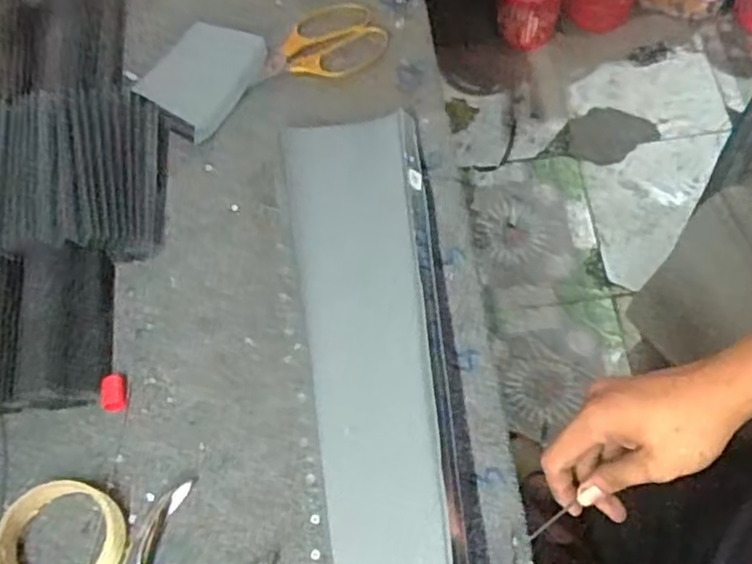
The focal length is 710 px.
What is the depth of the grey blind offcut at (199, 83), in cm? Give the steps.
Opposite edges: (261, 36), (171, 129)
True span ≈ 12.3 cm
Apparent span = √((261 - 171)² + (129 - 36)²) = 129 px
Distance = focal length · true span / apparent span = 710 · 12.3 / 129 = 67.7 cm
